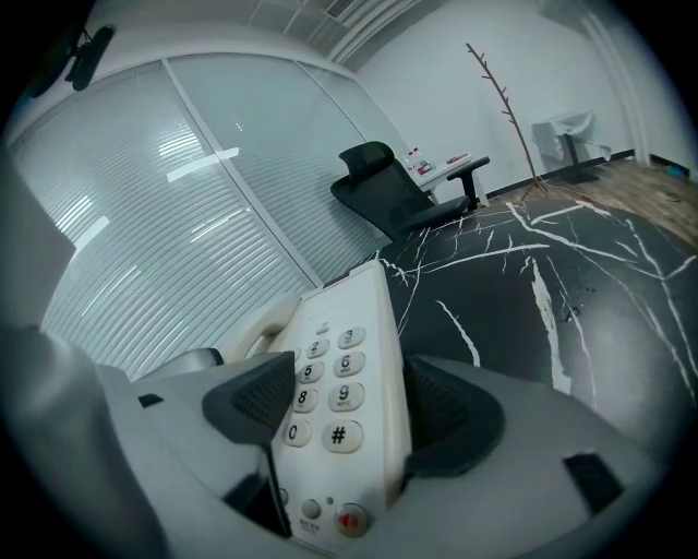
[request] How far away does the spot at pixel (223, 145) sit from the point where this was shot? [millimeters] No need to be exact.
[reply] Roughly 449 millimetres.
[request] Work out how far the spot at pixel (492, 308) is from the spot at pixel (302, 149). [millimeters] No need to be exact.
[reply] Roughly 966 millimetres.
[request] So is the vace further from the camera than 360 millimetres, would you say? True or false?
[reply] Can't see any vace.
